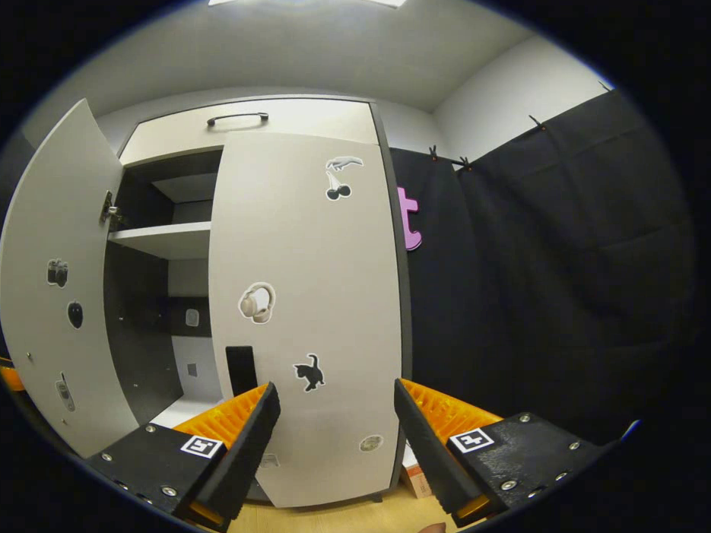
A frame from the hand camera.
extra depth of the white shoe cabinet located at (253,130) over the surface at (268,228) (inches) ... 2.1
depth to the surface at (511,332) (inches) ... 30.5
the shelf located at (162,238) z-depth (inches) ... 13.5
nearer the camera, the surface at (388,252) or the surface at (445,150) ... surface at (388,252)
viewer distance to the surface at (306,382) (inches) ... 10.7
